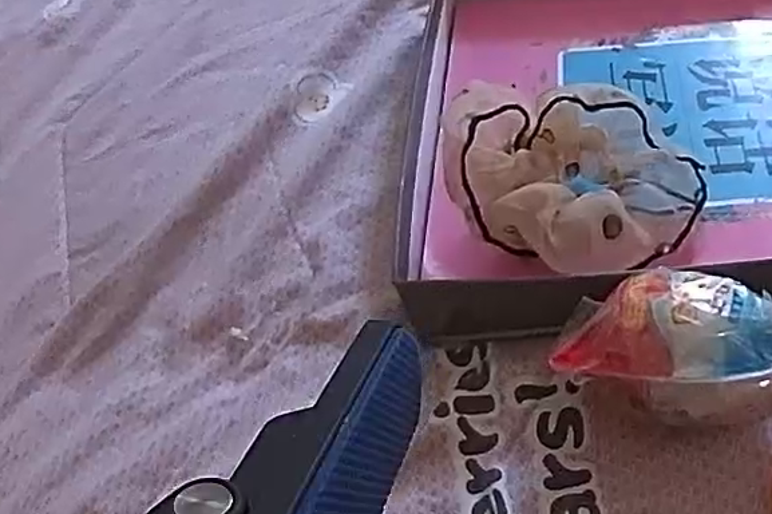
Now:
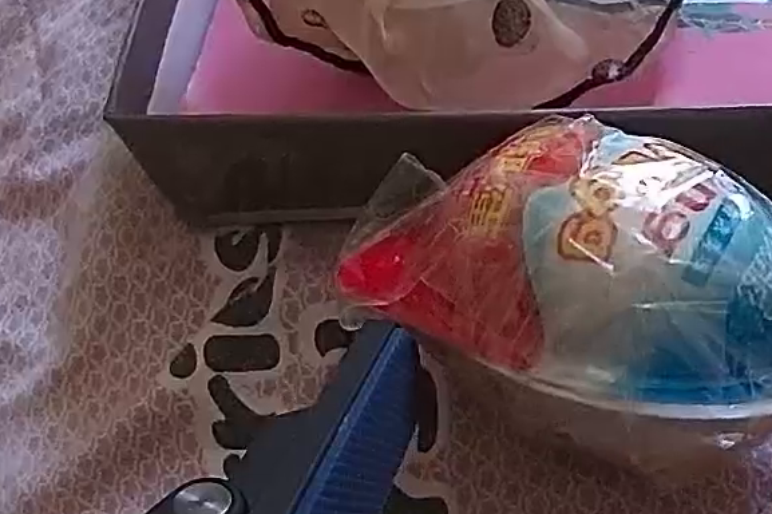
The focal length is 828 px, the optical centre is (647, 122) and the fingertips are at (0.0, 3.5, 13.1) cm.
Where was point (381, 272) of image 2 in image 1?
[582, 352]
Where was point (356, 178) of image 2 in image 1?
[534, 312]
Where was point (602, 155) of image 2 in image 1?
[678, 281]
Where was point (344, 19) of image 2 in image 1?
[528, 230]
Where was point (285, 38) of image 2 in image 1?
[490, 238]
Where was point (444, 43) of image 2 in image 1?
[580, 240]
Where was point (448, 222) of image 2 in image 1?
[615, 322]
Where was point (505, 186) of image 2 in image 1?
[637, 300]
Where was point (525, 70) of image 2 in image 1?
[621, 251]
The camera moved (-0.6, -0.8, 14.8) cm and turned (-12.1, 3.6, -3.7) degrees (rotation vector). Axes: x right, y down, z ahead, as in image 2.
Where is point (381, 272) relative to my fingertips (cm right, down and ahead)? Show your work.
In image 1: (582, 352)
Lens distortion: too large to triangulate
Depth ≈ 12.0 cm
Right of the camera ≈ -4.0 cm
Down from the camera ≈ 2.3 cm
From the fingertips = (right, down, depth) − fingertips = (-4.0, 2.3, 12.0) − (0.0, 3.5, 13.1) = (-4.0, -1.2, -1.1) cm
Between the fingers? maybe
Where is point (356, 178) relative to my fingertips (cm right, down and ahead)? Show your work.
In image 1: (534, 312)
Lens distortion: too large to triangulate
Depth ≈ 15.1 cm
Right of the camera ≈ -5.5 cm
Down from the camera ≈ 1.1 cm
From the fingertips = (right, down, depth) − fingertips = (-5.5, 1.1, 15.1) − (0.0, 3.5, 13.1) = (-5.5, -2.4, 2.0) cm
Between the fingers? no
